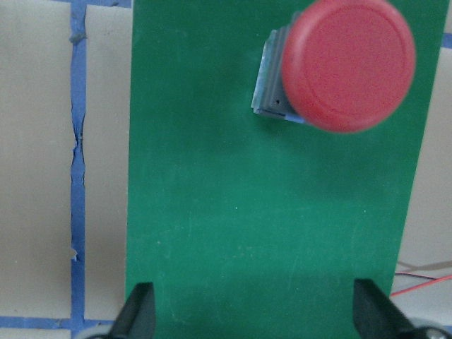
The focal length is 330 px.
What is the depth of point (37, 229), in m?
0.237
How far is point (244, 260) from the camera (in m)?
0.177
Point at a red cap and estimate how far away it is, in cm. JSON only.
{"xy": [346, 64], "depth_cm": 11.0}
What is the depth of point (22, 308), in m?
0.249
